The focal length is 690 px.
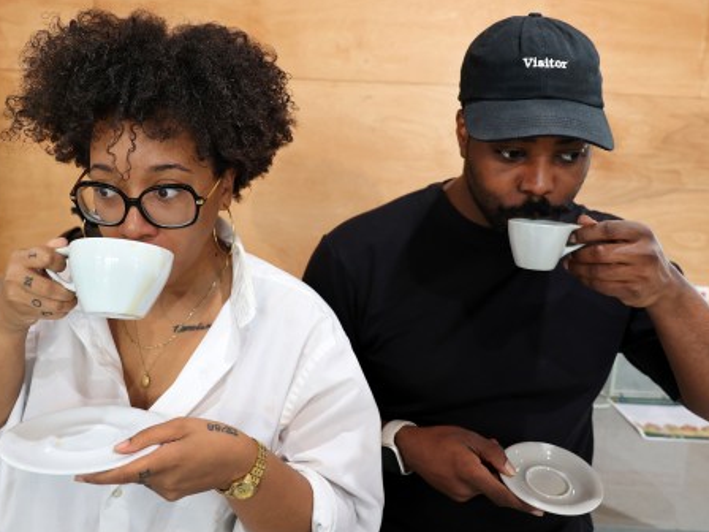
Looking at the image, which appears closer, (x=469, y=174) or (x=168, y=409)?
(x=168, y=409)

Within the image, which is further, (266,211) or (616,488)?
(266,211)

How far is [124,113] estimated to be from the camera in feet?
3.03

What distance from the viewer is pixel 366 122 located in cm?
184

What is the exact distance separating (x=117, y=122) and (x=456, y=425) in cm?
77

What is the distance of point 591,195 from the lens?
1.92 m

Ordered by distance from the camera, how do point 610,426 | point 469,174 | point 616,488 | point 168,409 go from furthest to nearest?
point 610,426 → point 616,488 → point 469,174 → point 168,409

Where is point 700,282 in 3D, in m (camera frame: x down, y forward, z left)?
(0.05, 1.99, -0.96)

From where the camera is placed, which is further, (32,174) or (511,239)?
(32,174)

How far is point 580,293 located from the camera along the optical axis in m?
1.27

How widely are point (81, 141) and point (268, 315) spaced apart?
0.38 m

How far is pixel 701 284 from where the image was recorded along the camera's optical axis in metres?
1.99

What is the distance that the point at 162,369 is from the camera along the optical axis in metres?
1.04

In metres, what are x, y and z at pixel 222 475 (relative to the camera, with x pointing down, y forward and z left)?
(0.25, 0.81, 0.16)

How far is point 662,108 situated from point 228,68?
1.33m

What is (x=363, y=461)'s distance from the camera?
992mm

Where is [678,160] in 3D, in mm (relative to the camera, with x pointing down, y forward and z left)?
(-283, 1909, -867)

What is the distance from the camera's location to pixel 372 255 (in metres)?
1.27

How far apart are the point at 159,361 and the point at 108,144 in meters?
0.33

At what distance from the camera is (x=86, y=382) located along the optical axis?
1010 millimetres

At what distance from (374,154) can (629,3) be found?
751 millimetres

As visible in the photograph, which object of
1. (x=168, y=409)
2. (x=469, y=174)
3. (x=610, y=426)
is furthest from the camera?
(x=610, y=426)

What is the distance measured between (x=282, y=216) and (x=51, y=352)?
0.96 meters
